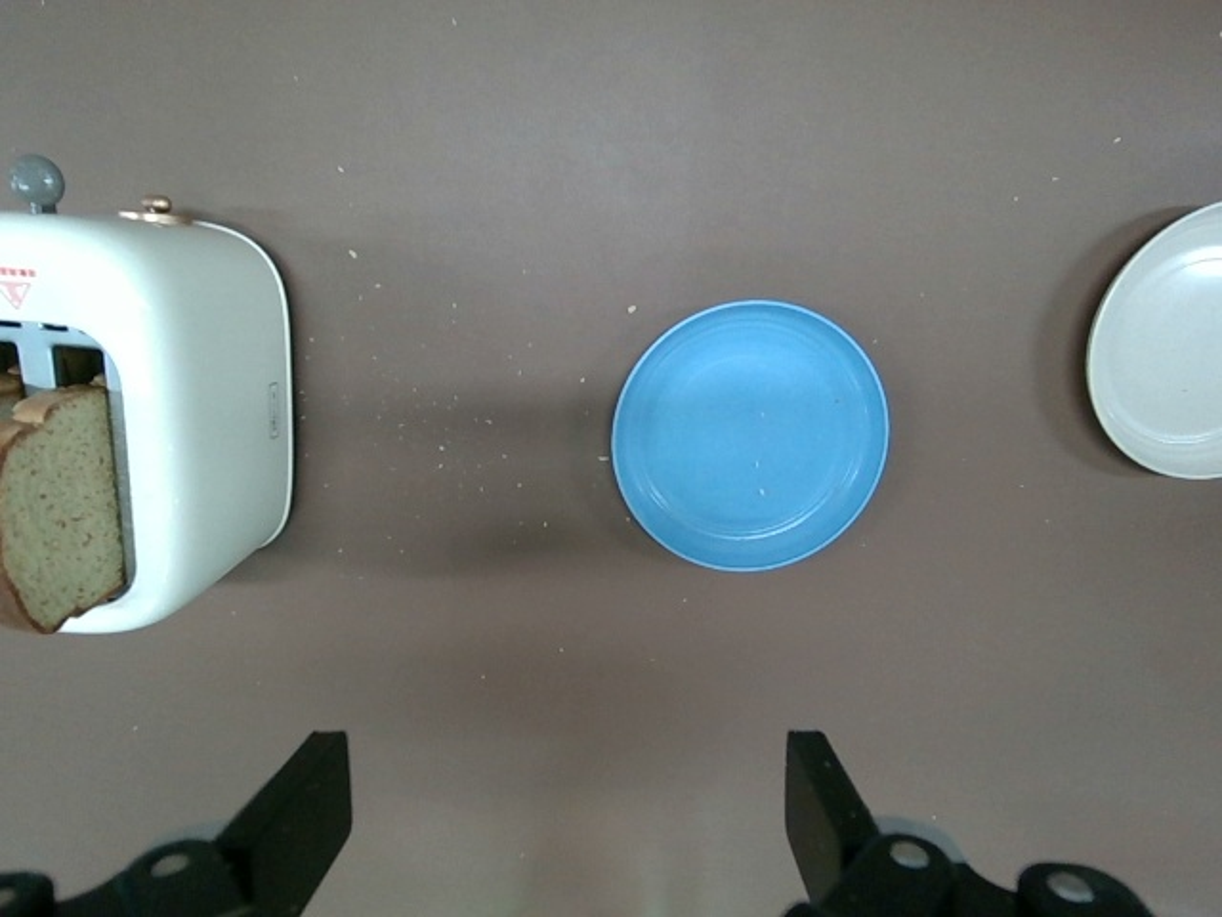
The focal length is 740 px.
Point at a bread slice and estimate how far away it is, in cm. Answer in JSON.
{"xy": [62, 530], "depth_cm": 35.1}
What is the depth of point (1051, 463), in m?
0.565
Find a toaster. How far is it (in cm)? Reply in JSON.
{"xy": [159, 300], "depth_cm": 36.9}
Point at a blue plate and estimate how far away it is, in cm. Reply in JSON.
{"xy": [749, 434], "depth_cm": 54.8}
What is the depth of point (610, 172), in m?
0.502
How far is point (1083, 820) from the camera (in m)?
0.655
